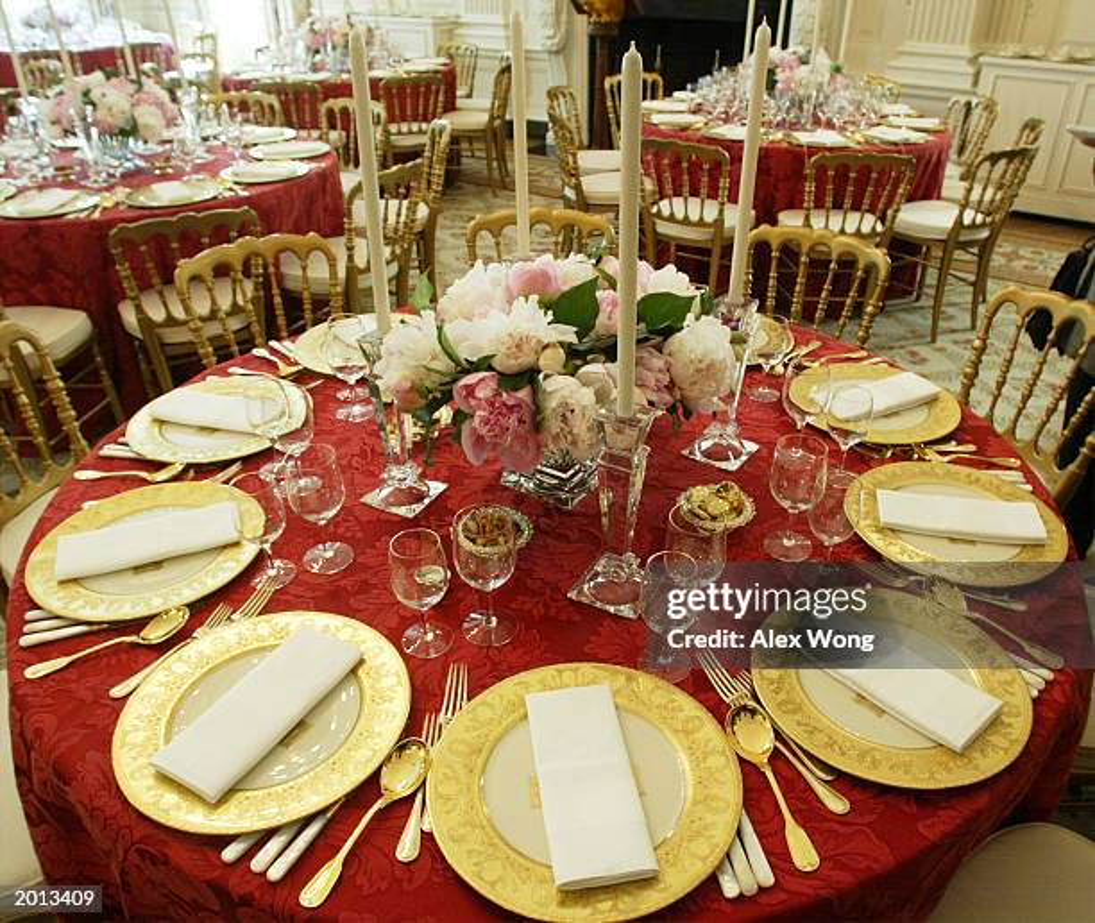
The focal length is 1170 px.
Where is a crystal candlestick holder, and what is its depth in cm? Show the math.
Pixel: (618, 514)
Opposite edges: (609, 610), (636, 408)
Apparent span = sqrt((636 - 609)^2 + (610 - 408)^2) = 204 px
Real span: about 22.0 cm
Distance from the camera = focal length * real span / apparent span = 1170 * 22.0 / 204 = 126.2 cm
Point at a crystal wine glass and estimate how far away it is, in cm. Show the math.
Pixel: (485, 567)
Opposite edges: (482, 507), (491, 646)
Apparent span = sqrt((491 - 482)^2 + (646 - 507)^2) = 139 px
Real span: about 14.3 cm
Distance from the camera = focal length * real span / apparent span = 1170 * 14.3 / 139 = 120.4 cm
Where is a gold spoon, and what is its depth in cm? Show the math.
Pixel: (392, 789)
Opposite edges: (305, 906), (424, 741)
Apparent span = sqrt((424 - 305)^2 + (906 - 741)^2) = 203 px
Real span: about 18.6 cm
Distance from the camera = focal length * real span / apparent span = 1170 * 18.6 / 203 = 107.2 cm
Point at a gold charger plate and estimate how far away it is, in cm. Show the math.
Pixel: (532, 875)
Opposite edges: (432, 807), (739, 786)
Apparent span = sqrt((739 - 432)^2 + (807 - 786)^2) = 308 px
Real span: about 27.2 cm
Distance from the camera = focal length * real span / apparent span = 1170 * 27.2 / 308 = 103.3 cm
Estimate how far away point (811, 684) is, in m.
1.153
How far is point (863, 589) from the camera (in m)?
1.272
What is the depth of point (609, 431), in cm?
122.6
